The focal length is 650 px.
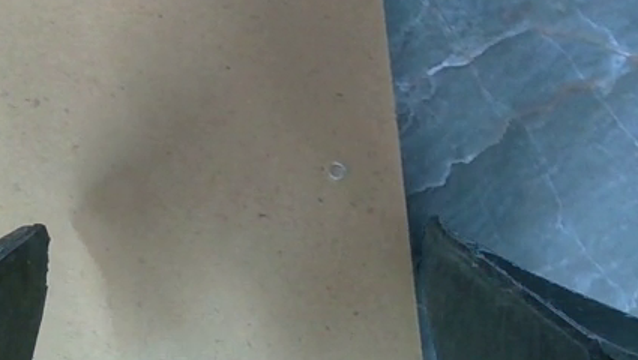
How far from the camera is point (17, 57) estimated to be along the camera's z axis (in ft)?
0.51

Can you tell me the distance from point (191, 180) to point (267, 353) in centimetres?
4.7

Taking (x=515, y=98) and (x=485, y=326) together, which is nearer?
(x=485, y=326)

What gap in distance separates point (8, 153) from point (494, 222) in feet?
0.40

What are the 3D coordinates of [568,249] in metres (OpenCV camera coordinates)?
(0.056, 0.016, 0.156)

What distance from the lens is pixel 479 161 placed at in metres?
0.15

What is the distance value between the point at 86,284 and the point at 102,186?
2.6 centimetres

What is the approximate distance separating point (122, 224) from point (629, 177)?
0.12 meters

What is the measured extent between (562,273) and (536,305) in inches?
2.44

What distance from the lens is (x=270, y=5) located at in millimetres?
150

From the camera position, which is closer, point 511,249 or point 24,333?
point 24,333

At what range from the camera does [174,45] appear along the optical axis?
0.501 ft

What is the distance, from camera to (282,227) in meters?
0.16

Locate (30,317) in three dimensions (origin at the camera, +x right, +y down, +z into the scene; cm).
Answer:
(-6.1, 2.9, 13.0)

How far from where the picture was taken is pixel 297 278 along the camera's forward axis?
0.16 metres

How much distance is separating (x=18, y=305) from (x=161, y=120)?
0.06 metres

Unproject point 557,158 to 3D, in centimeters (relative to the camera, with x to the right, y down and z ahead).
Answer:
(5.3, -0.5, 15.3)

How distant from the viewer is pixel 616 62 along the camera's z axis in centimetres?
14.9

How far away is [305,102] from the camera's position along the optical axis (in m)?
0.15

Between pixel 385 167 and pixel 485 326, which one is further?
pixel 385 167

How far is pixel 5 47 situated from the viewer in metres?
0.15
